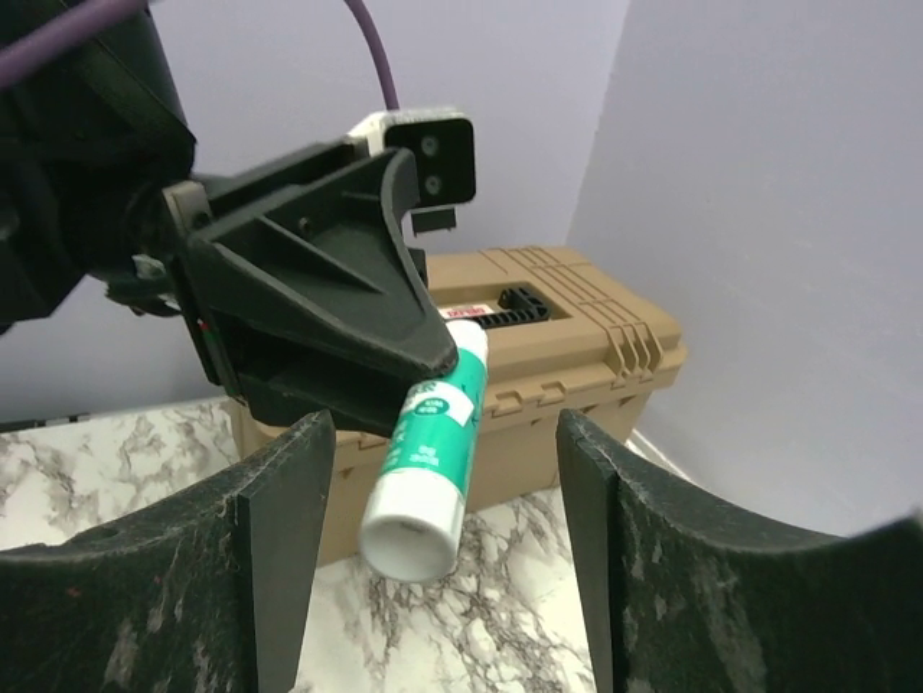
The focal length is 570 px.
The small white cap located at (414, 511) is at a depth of 0.104m.
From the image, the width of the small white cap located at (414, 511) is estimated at 0.018m.
